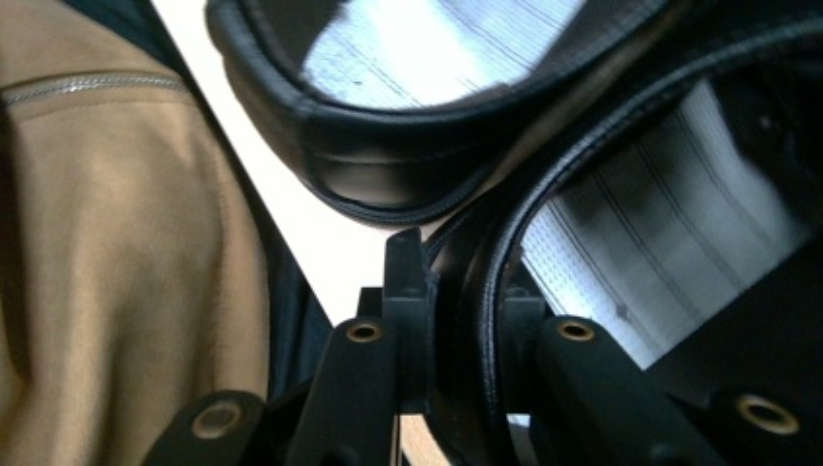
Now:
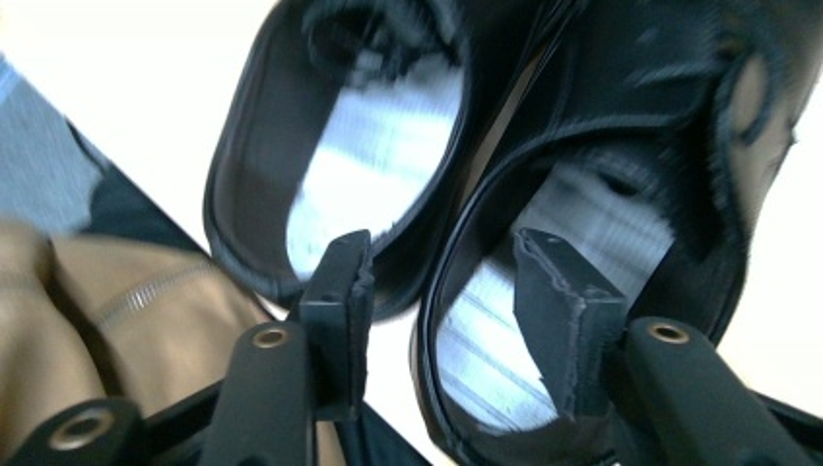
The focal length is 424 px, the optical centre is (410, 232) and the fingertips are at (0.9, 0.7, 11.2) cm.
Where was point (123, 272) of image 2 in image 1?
[60, 47]
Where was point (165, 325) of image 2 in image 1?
[100, 134]
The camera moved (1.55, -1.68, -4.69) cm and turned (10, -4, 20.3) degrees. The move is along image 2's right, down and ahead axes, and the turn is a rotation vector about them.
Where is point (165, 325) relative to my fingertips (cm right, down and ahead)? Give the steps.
Match in image 1: (100, 134)
Lens distortion: small
Corrected for the turn = (100, 134) rotated by (-10, 4, -20.3) degrees = (142, 313)
Parallax in x = 142 - 165 = -23 px
Pixels from centre = 142 - 410 = -268 px
Depth = (focal length × move right - pixels from centre × move ahead) / parallax = (424 × 1.55 - (-268) × (-4.69)) / (-23) = (657.2 - 1256.92) / (-23) = -599.72 / (-23) = 26.1 cm
Right of the camera ≈ -15.2 cm
Down from the camera ≈ 5.8 cm
Offset = (right, down, depth) - fingertips = (-15.2, 5.8, 26.1) - (0.9, 0.7, 11.2) = (-16.1, 5.1, 14.9) cm
If I closed now, would that point be between the fingertips? no
